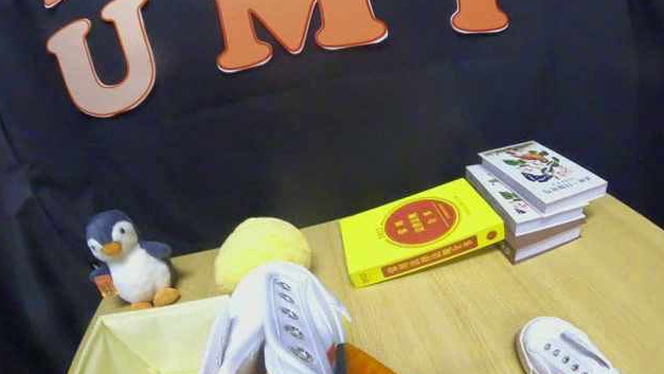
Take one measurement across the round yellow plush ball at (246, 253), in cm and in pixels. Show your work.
Real size ≈ 15.1 cm
Opposite edges: (214, 263), (303, 236)
Size in the image = √((303 − 214)² + (263 − 236)²) = 93 px
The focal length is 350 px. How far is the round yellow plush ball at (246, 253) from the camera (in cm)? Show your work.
Distance = focal length × real size ÷ size in the image = 350 × 15.1 ÷ 93 = 56.8 cm
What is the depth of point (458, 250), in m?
0.52
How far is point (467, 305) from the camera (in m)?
0.46
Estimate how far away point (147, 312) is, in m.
0.35
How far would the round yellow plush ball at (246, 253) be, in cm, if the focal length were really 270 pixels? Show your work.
Distance = focal length × real size ÷ size in the image = 270 × 15.1 ÷ 93 = 43.8 cm
